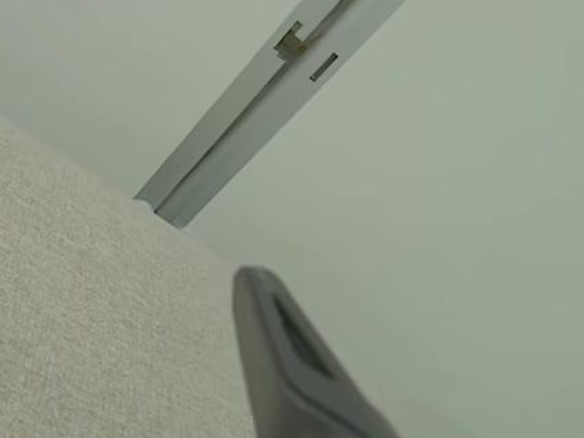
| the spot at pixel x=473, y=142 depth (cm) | 83 |
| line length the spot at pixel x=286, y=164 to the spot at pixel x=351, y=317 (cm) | 25 |
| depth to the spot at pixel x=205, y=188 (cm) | 79 |
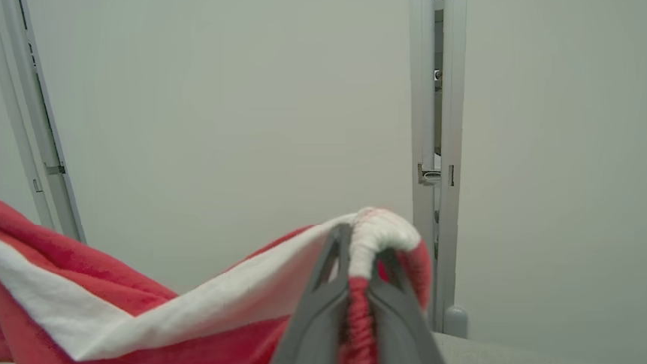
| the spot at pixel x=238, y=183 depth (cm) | 80 |
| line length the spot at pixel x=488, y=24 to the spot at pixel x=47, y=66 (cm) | 107 |
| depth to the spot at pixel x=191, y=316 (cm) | 14 |
